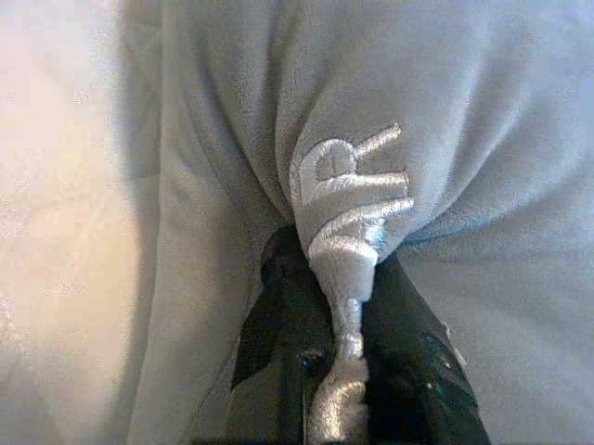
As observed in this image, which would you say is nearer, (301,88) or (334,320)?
(334,320)

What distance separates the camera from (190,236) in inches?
4.56

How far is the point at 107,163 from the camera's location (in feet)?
0.513

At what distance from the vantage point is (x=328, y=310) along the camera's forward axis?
0.063m

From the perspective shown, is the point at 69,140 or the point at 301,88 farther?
the point at 69,140

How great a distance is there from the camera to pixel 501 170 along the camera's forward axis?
92mm

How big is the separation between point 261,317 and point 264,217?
0.136 feet

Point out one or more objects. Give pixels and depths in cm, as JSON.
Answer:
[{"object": "lettering", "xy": [371, 211], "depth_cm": 6.8}]

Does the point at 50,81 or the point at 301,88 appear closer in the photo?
the point at 301,88

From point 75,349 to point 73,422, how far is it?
20 mm

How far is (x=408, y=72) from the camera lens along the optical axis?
0.080 meters

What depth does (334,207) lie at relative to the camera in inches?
2.76

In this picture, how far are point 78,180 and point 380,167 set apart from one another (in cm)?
12.5

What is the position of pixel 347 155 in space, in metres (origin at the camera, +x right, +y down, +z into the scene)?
(0.009, -0.013, 0.074)

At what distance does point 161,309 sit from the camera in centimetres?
11.9

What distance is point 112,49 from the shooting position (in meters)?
0.188

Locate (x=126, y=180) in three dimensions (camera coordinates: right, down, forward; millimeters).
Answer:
(-70, -18, 156)

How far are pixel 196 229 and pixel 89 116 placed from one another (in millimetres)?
91
